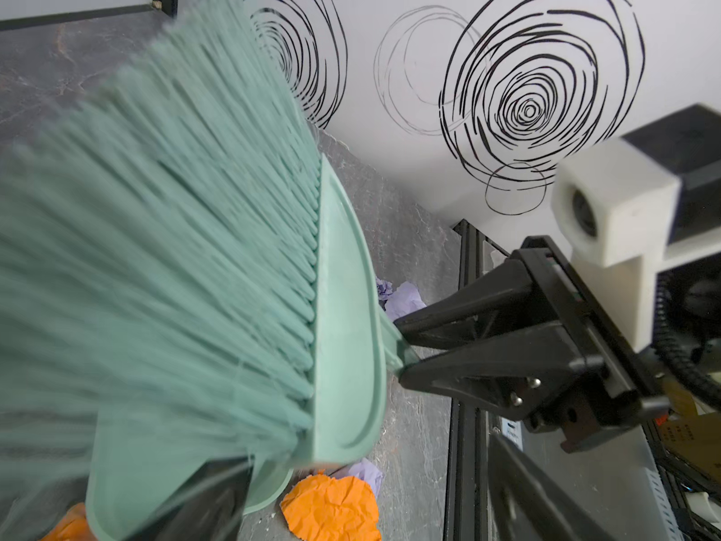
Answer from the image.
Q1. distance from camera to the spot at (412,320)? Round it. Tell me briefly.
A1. About 0.17m.

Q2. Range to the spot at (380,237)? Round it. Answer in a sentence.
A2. That's 0.53m.

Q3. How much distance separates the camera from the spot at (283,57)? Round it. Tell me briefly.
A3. Maybe 0.61m.

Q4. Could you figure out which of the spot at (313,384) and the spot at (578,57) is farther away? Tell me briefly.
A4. The spot at (578,57), by depth.

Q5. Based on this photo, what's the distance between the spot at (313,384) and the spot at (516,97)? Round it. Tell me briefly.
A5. Around 0.63m, point to point.

